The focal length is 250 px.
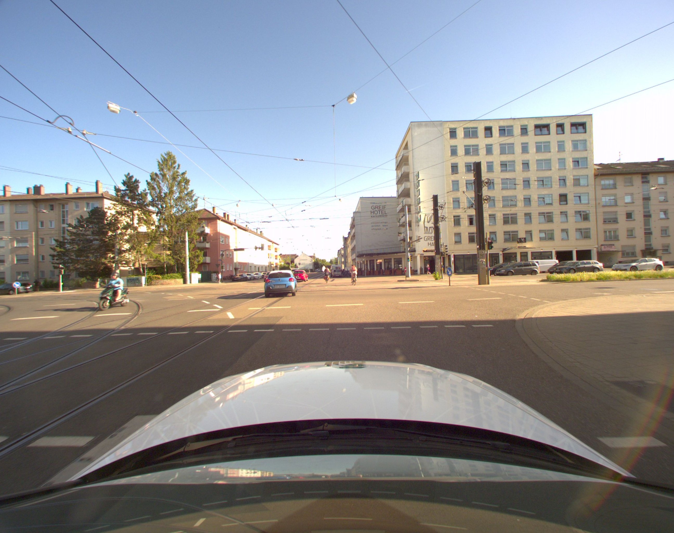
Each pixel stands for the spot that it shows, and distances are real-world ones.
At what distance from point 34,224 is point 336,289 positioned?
56.6 meters

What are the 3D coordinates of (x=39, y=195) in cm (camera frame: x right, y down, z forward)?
(-5421, -1224, 4520)

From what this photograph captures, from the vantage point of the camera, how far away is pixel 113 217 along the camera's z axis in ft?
117

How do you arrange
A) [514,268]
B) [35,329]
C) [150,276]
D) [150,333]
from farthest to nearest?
[150,276]
[514,268]
[35,329]
[150,333]

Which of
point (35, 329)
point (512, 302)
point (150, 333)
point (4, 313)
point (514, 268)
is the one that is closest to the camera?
point (150, 333)

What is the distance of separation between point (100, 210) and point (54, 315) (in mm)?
41014

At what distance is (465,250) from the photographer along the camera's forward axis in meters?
40.5

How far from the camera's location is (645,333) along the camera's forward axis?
16.0ft

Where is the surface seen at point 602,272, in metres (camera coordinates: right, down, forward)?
(17.71, 0.50, 17.16)

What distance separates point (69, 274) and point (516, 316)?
60269mm

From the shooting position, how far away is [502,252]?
133 feet

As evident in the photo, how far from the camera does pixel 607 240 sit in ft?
133

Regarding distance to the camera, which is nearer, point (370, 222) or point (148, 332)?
point (148, 332)

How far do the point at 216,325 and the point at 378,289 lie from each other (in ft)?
36.2

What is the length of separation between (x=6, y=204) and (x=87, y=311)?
55936 mm

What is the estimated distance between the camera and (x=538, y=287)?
13693 millimetres

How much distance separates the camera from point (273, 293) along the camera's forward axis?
14.0m

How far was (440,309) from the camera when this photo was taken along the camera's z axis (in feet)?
27.8

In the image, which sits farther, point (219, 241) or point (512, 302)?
point (219, 241)

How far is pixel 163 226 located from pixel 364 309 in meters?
43.2

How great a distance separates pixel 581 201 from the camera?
4050cm

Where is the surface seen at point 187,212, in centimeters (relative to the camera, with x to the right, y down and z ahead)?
(-2314, -771, 3777)

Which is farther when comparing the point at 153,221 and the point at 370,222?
the point at 370,222
